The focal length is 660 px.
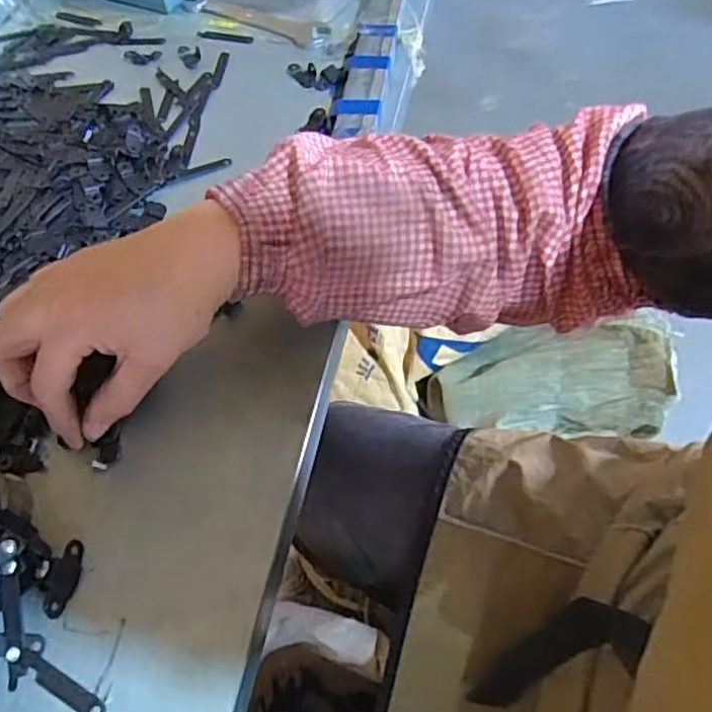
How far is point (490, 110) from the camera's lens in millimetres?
1844

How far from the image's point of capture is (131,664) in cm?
29.7

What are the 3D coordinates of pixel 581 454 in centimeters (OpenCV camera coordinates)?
(17.4, 7.4, 55.6)

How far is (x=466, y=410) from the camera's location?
1.032m

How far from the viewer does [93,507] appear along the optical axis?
33.2 cm

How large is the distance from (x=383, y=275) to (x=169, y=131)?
0.241 m

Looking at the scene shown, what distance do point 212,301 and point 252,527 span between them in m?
0.112

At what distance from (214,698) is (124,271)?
0.629ft

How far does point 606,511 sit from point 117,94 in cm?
48.9

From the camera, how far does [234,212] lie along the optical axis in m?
0.315

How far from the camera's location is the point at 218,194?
1.057 feet

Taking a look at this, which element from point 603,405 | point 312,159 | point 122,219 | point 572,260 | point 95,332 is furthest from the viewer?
point 603,405

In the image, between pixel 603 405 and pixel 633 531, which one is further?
pixel 603 405

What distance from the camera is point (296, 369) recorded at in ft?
1.262

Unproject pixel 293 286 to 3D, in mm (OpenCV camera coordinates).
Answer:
(-33, -37, 332)

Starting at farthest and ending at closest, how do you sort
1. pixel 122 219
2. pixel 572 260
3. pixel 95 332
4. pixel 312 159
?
pixel 122 219 → pixel 572 260 → pixel 312 159 → pixel 95 332

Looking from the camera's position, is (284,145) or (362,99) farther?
(362,99)

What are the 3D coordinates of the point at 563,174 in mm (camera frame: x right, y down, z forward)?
(106, -96, 351)

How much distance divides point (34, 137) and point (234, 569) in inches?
14.32

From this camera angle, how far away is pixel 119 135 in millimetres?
470

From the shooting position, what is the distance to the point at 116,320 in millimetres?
301

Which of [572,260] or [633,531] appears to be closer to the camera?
[572,260]

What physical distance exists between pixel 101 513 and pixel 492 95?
5.813ft
